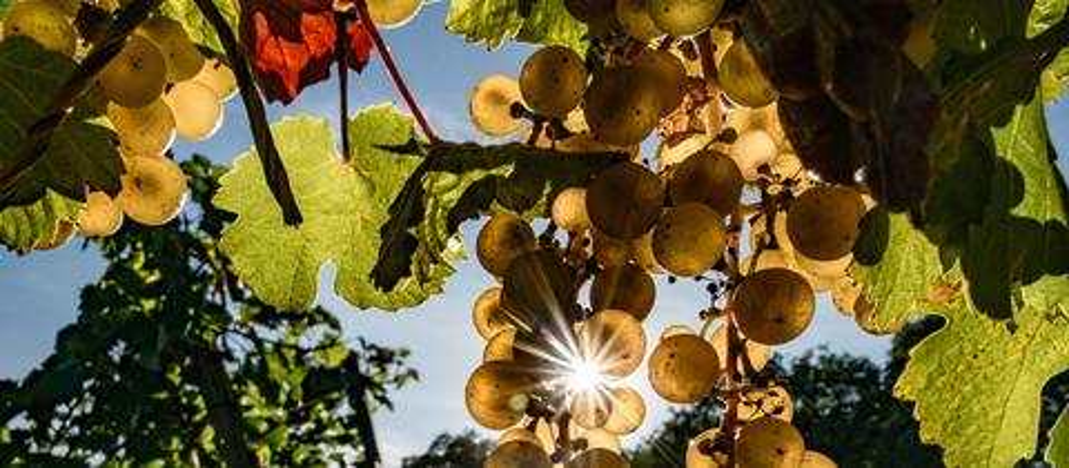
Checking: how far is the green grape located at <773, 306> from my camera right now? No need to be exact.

0.37m

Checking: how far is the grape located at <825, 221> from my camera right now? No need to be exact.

0.37m

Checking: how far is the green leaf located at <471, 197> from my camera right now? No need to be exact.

0.42m

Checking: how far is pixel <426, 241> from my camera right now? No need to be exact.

0.43m

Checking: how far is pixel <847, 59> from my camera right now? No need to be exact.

0.24m

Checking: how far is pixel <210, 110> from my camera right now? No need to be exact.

0.41m

